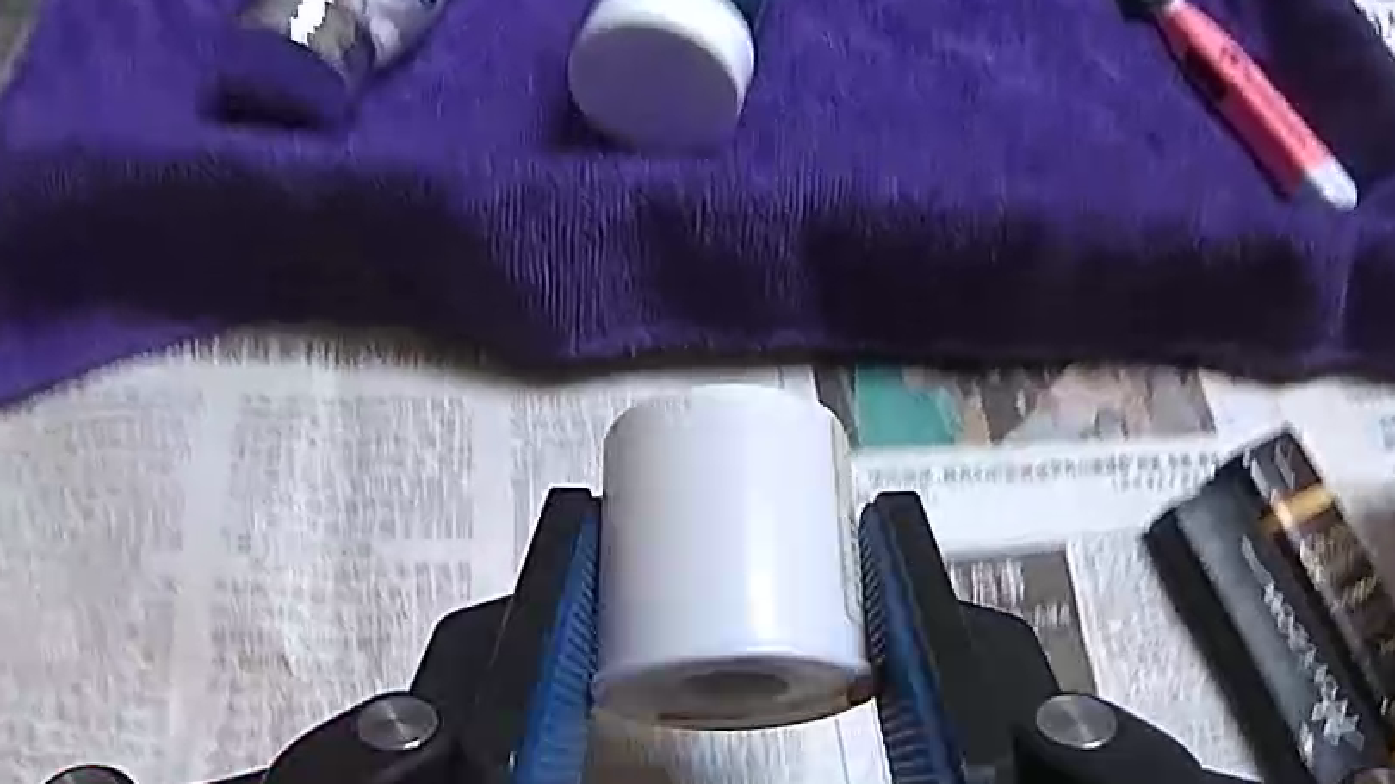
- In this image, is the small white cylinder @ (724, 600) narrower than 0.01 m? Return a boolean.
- false
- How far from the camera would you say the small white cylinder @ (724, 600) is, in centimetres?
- 9.7 cm
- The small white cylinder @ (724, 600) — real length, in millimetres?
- 36 mm
